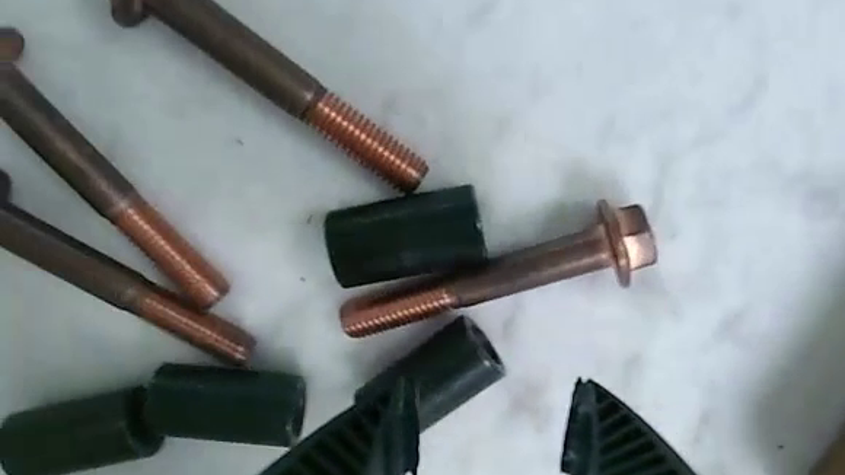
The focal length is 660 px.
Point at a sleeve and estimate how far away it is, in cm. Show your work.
Position in the image: (405, 235)
Edge pixels: (328, 254), (480, 221)
Span in the image = sqrt((480 - 328)^2 + (254 - 221)^2) = 156 px
Real span: about 3.2 cm
Distance from the camera = focal length * real span / span in the image = 660 * 3.2 / 156 = 13.5 cm
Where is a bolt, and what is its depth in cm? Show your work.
Position in the image: (503, 268)
Edge pixels: (387, 287), (653, 235)
Span in the image = sqrt((653 - 387)^2 + (287 - 235)^2) = 271 px
Real span: about 5.9 cm
Distance from the camera = focal length * real span / span in the image = 660 * 5.9 / 271 = 14.4 cm
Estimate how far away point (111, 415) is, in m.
0.15
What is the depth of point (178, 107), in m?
0.14
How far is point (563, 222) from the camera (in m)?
0.14
